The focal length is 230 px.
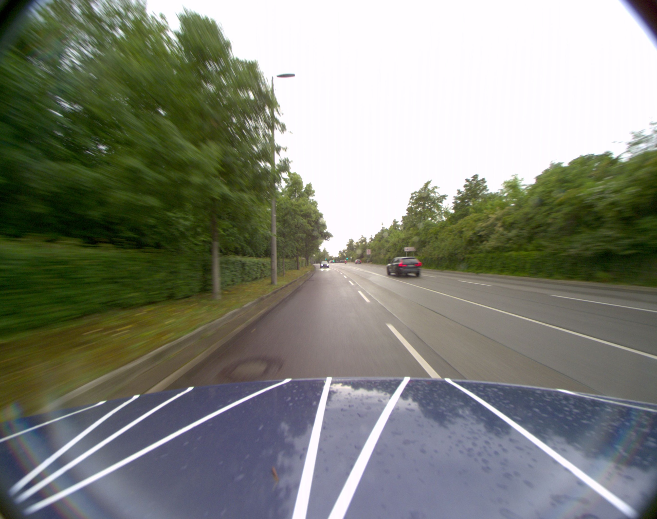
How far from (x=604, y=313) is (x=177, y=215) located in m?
12.6

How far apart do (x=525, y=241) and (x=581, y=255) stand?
4.74 metres

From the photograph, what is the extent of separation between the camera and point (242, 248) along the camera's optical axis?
18.3m

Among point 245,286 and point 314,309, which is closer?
point 314,309

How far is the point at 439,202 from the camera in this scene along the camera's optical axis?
3751cm

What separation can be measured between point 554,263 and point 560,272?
22.3 inches

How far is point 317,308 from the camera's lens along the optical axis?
26.8 ft

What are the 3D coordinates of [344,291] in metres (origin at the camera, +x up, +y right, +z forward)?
(-1.57, 0.77, 12.24)

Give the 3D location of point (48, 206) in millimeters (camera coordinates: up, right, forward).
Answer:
(1459, -7455, 6113)

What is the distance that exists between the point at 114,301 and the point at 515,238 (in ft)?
65.5

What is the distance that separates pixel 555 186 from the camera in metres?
14.5

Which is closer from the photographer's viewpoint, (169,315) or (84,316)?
(84,316)

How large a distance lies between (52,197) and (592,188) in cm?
2045

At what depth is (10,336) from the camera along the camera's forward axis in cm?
302

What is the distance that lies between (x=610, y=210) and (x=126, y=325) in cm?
1677

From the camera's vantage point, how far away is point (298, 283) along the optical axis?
15.5 m

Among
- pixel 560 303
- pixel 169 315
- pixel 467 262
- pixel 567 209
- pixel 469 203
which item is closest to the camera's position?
pixel 169 315

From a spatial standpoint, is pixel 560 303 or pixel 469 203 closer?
pixel 560 303

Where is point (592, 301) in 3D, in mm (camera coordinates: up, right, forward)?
(-1287, 8477, 7437)

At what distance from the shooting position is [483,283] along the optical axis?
525 inches

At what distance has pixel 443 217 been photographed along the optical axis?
31455 mm

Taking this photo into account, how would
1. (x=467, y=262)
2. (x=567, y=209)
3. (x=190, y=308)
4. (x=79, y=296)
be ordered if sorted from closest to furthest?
(x=79, y=296)
(x=190, y=308)
(x=567, y=209)
(x=467, y=262)

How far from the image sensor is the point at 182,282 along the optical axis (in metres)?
6.34
